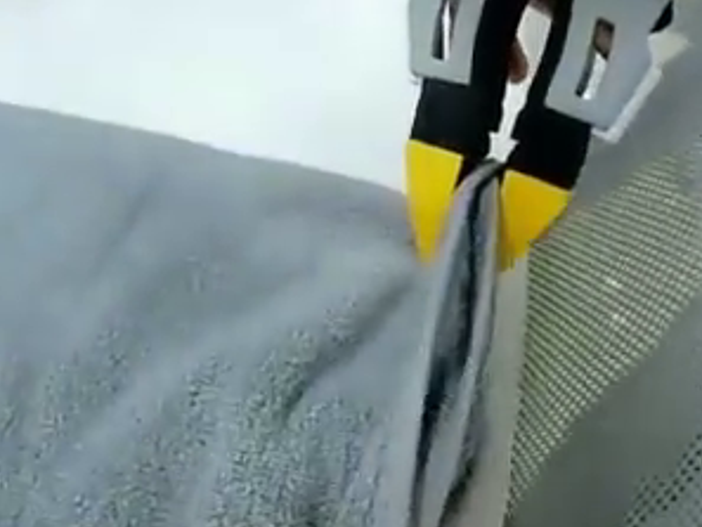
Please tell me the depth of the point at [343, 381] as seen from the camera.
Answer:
140 mm
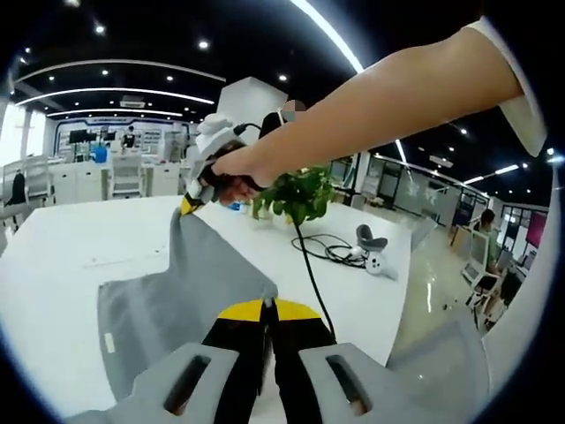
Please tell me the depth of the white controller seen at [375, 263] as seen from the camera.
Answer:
569 mm
